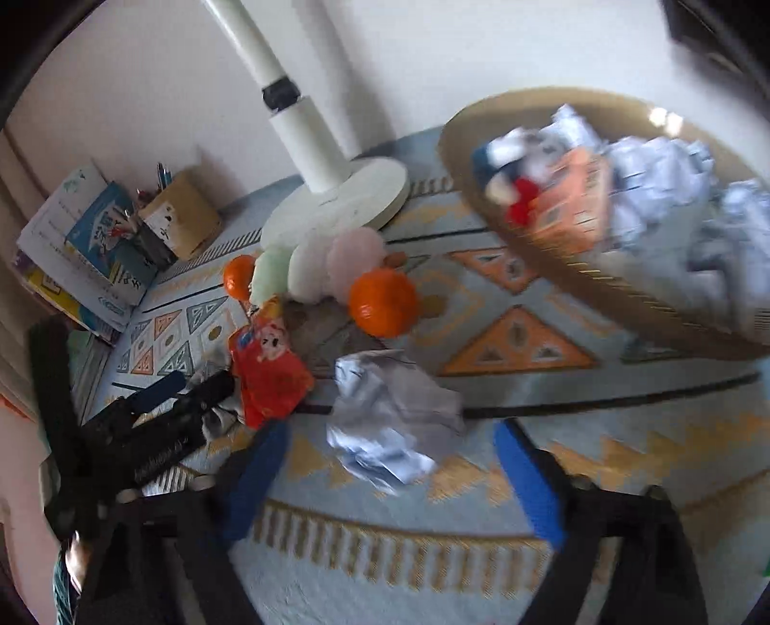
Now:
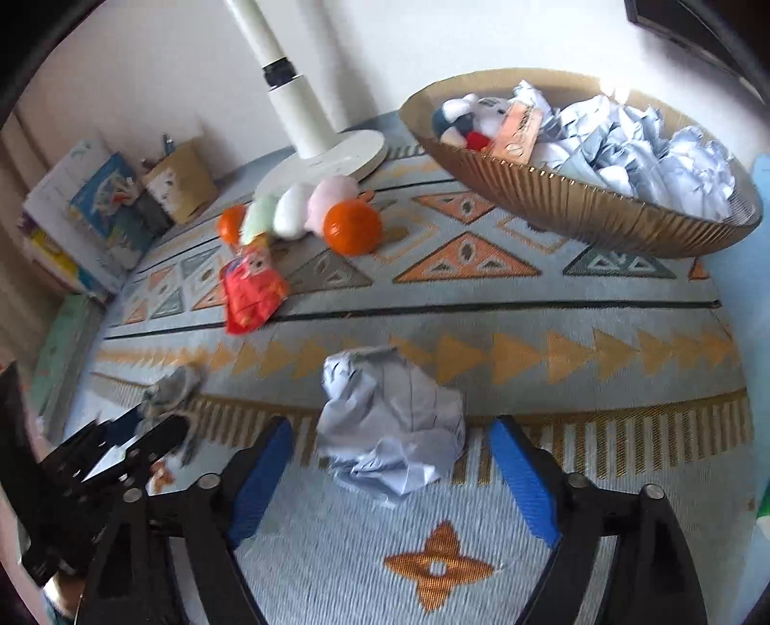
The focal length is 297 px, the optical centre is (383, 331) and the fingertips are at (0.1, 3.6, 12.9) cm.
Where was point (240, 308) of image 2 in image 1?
[258, 395]
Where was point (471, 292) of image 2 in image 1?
[526, 390]
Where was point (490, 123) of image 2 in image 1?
[537, 166]
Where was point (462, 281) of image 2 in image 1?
[515, 375]
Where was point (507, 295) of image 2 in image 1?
[565, 395]
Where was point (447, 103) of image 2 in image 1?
[492, 144]
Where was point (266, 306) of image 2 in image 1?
[287, 398]
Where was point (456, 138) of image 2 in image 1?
[504, 190]
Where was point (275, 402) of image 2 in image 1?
[310, 510]
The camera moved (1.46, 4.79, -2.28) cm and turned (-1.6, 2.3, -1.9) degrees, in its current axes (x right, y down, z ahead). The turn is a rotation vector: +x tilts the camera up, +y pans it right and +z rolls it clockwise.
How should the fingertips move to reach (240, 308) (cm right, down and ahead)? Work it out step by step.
Match in image 1: (258, 395)
Lens distortion: too large to triangulate
Depth ≈ 18.9 cm
Right of the camera ≈ -9.9 cm
Down from the camera ≈ -1.6 cm
From the fingertips = (right, down, depth) − fingertips = (-9.9, -1.6, 18.9) − (0.1, 3.6, 12.9) = (-10.0, -5.2, 6.0) cm
Between the fingers? no
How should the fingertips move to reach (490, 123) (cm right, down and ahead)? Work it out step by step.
Match in image 1: (537, 166)
Lens distortion: too large to triangulate
Depth ≈ 15.7 cm
Right of the camera ≈ 7.3 cm
Down from the camera ≈ -14.3 cm
From the fingertips = (right, down, depth) − fingertips = (7.3, -14.3, 15.7) − (0.1, 3.6, 12.9) = (7.2, -17.9, 2.8) cm
Between the fingers? no
